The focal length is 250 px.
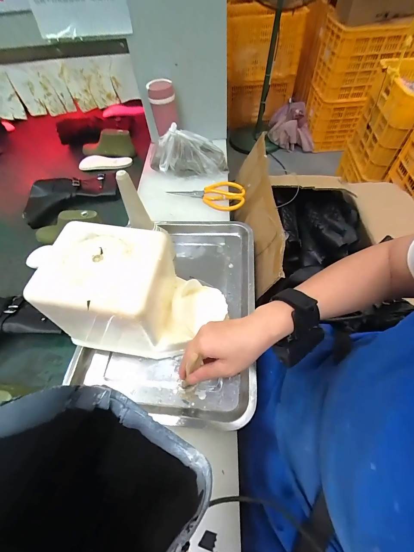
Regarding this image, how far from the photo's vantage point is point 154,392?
1.251 ft

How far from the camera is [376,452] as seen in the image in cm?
17.0

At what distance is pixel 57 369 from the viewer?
45.6cm

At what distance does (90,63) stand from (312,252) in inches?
30.69

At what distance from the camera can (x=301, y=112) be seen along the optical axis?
227.7 centimetres

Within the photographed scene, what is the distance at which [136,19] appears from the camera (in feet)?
2.045

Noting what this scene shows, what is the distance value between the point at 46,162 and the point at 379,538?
113.0 cm

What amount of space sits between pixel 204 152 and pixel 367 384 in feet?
2.046

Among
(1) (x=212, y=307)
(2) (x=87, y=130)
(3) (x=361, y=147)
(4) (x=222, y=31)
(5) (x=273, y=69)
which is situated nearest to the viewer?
(1) (x=212, y=307)

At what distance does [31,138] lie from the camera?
95.1 cm

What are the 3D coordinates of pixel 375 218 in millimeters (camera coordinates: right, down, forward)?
(503, -170, 742)

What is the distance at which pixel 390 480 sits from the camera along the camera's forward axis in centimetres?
15.4

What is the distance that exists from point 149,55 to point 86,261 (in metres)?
0.719

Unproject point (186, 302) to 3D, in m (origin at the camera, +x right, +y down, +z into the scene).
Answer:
(-0.033, 0.041, 0.391)

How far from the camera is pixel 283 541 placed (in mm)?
318

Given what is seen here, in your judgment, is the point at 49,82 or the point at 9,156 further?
the point at 9,156

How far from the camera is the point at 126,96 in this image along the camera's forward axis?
2.295 ft

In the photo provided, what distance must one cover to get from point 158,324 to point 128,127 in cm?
87.3

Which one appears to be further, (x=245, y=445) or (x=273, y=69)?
(x=273, y=69)

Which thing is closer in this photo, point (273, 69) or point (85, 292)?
point (85, 292)

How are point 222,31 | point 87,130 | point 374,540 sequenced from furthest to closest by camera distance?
1. point 87,130
2. point 222,31
3. point 374,540

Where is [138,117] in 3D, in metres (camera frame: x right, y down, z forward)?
(-0.250, -0.580, 0.911)

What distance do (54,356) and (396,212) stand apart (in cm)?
95.6
